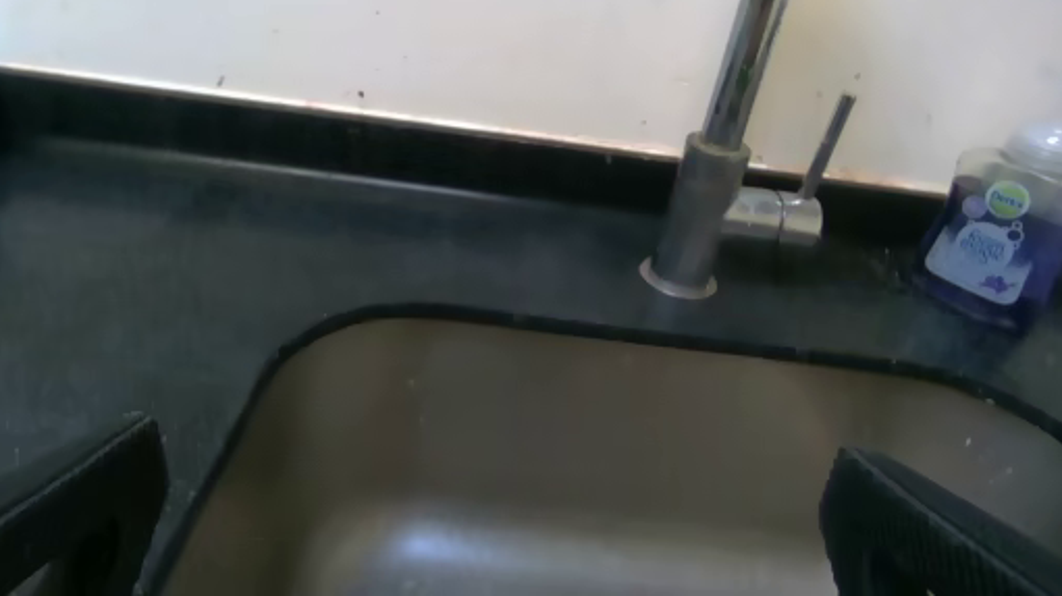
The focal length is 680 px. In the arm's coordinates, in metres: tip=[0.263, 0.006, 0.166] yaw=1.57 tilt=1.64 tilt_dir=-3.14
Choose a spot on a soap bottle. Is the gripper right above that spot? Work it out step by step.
Soap bottle: pixel (1006, 233)
Going straight down, the gripper lands: below the picture
Offset right in the picture ≈ 0.271 m
Offset up in the picture ≈ 0.262 m
Picture right, in the arm's axes = (cos(yaw), sin(yaw)) = (cos(1.57), sin(1.57)) = (0.001, 1.000)
Picture up, in the arm's axes = (-sin(yaw), cos(yaw)) = (-1.000, 0.001)
Move = offset right × picture right + offset up × picture up = 0.271 × (0.001, 1.000) + 0.262 × (-1.000, 0.001) = (-0.262, 0.271) m
New position = tip + move = (0.263, 0.006) + (-0.262, 0.271) = (0.001, 0.277) m
Distance to move = √((-0.262)² + 0.271²) = 0.377 m
Lined up (within 0.02 m)? 0.377 ≥ 0.02, so no
